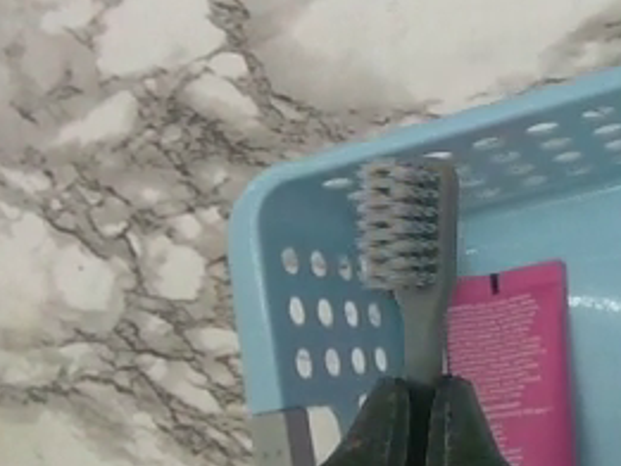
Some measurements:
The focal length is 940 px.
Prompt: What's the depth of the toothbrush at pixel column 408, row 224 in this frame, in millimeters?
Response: From the viewpoint of this photo, the toothbrush at pixel column 408, row 224 is 141 millimeters away.

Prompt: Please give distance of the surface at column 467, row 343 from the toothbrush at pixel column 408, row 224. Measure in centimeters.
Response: As the crow flies, the surface at column 467, row 343 to the toothbrush at pixel column 408, row 224 is 16.7 centimeters.

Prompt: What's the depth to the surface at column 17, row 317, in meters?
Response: The surface at column 17, row 317 has a depth from the camera of 0.402 meters.

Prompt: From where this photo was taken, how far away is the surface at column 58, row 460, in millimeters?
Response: From the viewpoint of this photo, the surface at column 58, row 460 is 385 millimeters away.

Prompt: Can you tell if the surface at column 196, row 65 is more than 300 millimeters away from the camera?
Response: yes

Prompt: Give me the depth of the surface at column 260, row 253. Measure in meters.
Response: The estimated depth of the surface at column 260, row 253 from the camera is 0.257 meters.

